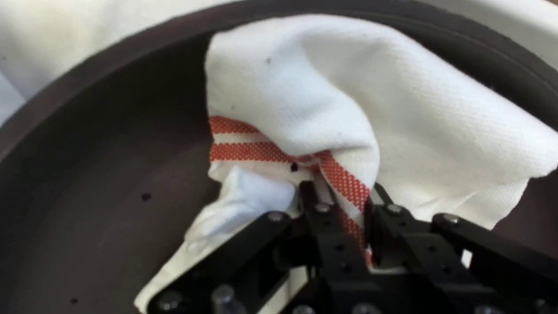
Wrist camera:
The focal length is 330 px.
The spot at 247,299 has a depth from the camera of 10.0 centimeters.
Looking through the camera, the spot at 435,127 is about 13.3 centimeters away.
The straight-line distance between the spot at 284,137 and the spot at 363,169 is 3.6 centimeters.
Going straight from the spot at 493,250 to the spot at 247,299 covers 7.9 centimeters.
